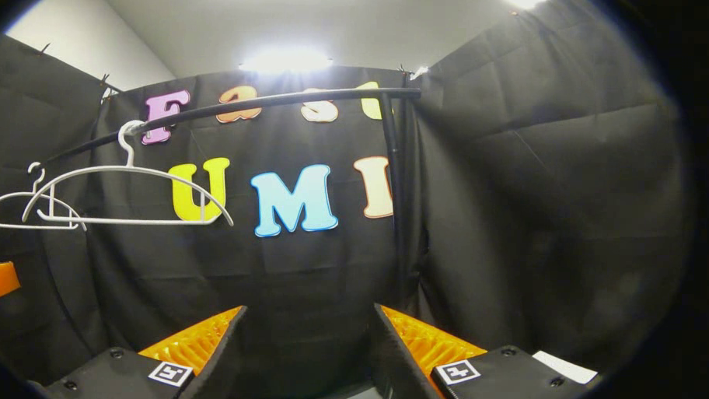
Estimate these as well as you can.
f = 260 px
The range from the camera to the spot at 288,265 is 93.6 centimetres.
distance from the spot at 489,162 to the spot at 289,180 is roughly 79.4 centimetres
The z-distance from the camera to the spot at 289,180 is 102.3 centimetres.
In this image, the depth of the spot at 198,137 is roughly 97.4 centimetres.
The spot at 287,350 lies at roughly 84.6 centimetres from the camera.
